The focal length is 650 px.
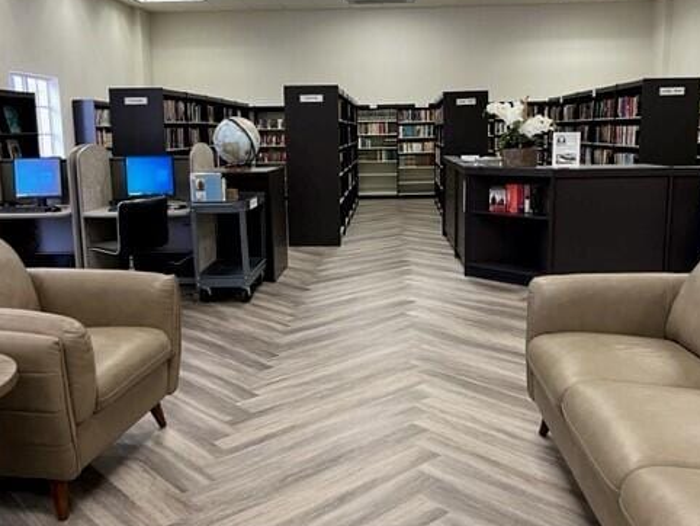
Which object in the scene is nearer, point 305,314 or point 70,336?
point 70,336

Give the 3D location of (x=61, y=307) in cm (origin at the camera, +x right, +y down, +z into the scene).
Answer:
(-129, 20, 295)

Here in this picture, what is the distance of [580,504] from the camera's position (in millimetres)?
2414

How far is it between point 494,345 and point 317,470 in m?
1.85

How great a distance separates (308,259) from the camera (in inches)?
279

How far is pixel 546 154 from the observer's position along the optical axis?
9.55 meters

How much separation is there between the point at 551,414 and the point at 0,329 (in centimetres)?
202

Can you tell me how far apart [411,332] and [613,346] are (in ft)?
6.73

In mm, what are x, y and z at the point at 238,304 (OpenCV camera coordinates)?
(-888, 329, 5252)

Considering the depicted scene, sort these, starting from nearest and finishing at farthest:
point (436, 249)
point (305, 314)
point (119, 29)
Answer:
point (305, 314) < point (436, 249) < point (119, 29)

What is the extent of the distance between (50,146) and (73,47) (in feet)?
5.36

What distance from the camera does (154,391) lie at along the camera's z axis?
9.44 feet

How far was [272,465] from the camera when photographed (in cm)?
274

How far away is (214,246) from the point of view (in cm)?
581

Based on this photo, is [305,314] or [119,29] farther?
[119,29]

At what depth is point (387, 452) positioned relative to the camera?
283cm

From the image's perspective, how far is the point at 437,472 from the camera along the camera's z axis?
8.69 ft

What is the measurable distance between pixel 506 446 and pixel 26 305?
2146 mm

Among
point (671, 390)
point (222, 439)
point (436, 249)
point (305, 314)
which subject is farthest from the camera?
point (436, 249)

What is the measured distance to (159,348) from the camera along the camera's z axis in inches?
111

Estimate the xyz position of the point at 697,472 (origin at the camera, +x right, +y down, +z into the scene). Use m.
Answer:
(0.85, 0.51, 1.60)

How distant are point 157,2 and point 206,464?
10692 mm

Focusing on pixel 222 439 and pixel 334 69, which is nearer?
pixel 222 439
